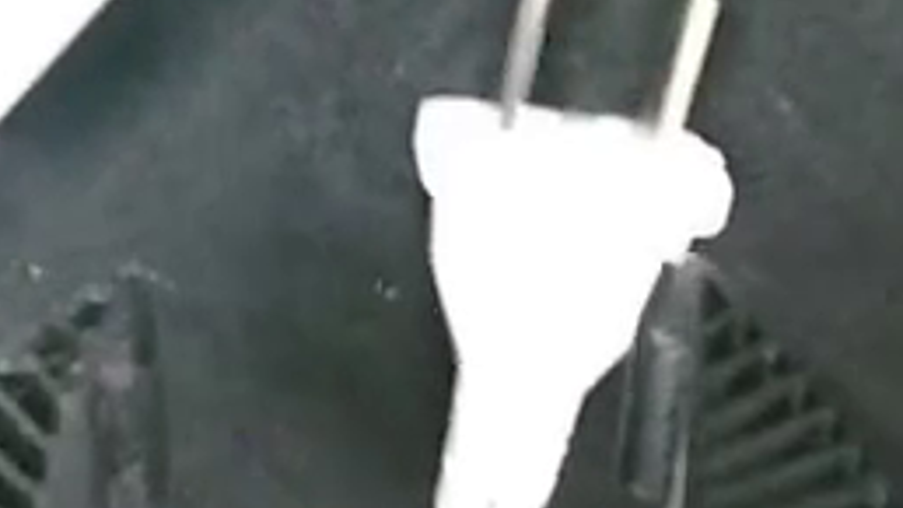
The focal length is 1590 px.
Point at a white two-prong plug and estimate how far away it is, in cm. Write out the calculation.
Location: (561, 208)
Edge pixels: (431, 257), (690, 242)
Apparent size = √((690 − 431)² + (257 − 242)²) = 259 px
Actual size ≈ 2.1 cm
Distance from the camera = focal length × actual size ÷ apparent size = 1590 × 2.1 ÷ 259 = 12.9 cm
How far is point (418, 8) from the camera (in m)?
0.127
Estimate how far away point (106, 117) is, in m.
0.130
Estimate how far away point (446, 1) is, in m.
0.127
